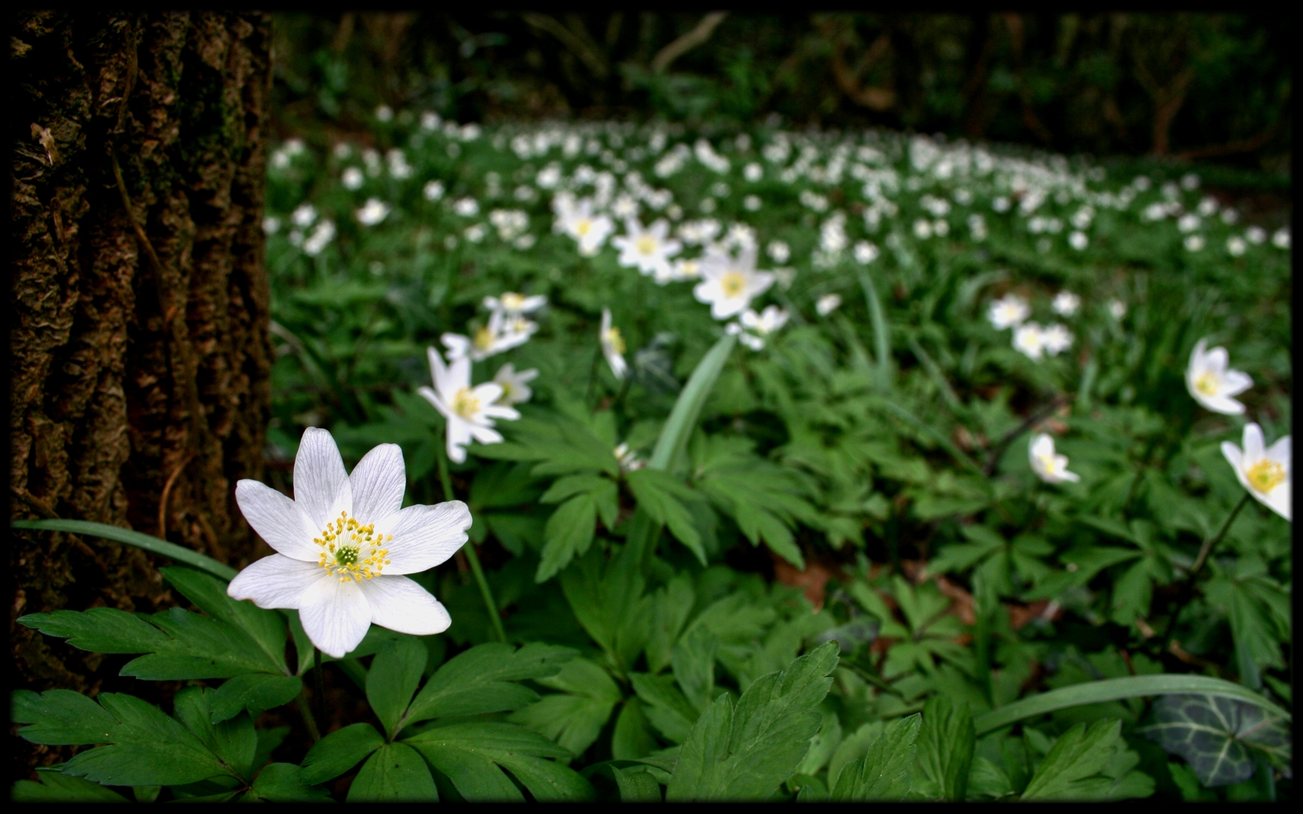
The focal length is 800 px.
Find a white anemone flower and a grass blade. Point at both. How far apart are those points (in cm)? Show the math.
White anemone flower: pixel (347, 547), depth ≈ 13.2 cm
Grass blade: pixel (1117, 693), depth ≈ 17.7 cm
Difference across the image ≈ 15.9 cm
Depth difference = 17.7 - 13.2 = 4.5 cm
Total distance = √(difference across the image² + depth difference²) = √(15.9² + 4.5²) = 16.5 cm
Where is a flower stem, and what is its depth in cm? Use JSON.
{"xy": [473, 553], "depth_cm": 17.1}
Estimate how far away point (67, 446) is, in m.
0.154
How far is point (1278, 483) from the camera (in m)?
0.231
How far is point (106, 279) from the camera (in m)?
0.155
